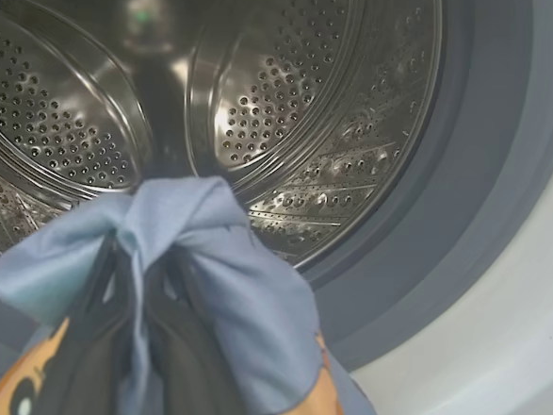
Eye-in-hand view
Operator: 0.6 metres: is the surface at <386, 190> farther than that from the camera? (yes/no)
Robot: No.
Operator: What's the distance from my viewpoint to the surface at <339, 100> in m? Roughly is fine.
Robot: 0.58
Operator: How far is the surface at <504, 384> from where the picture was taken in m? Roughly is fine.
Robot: 0.31
